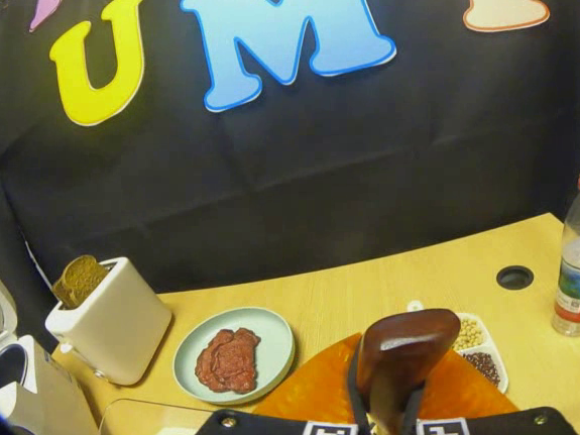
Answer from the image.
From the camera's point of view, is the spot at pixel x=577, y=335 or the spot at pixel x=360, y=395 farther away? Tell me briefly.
the spot at pixel x=577, y=335
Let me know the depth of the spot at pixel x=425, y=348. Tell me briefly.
7.5 cm from the camera.
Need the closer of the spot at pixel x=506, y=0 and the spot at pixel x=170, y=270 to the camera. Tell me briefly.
That would be the spot at pixel x=506, y=0.
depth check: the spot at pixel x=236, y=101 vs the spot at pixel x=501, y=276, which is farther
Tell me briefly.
My answer is the spot at pixel x=236, y=101.
